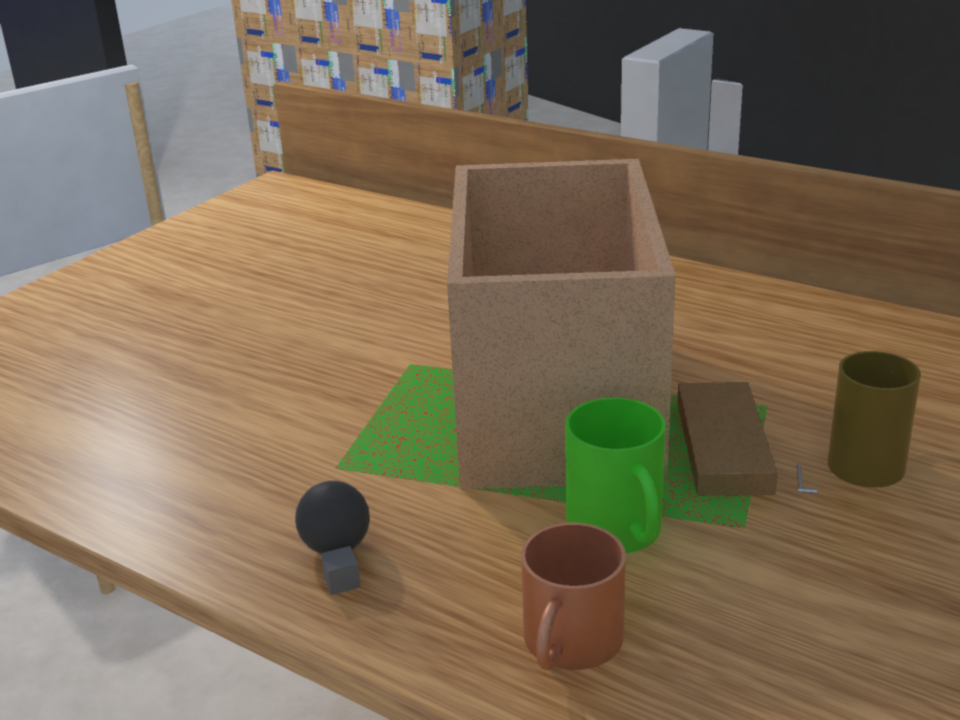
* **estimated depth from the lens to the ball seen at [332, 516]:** 102.7 centimetres.
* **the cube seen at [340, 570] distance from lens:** 101.0 centimetres.
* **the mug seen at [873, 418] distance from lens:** 108.5 centimetres.
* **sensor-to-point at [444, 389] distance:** 131.3 centimetres.
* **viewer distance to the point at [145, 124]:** 235.5 centimetres.
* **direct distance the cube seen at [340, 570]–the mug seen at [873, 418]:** 50.1 centimetres.
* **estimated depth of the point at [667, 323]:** 105.6 centimetres.
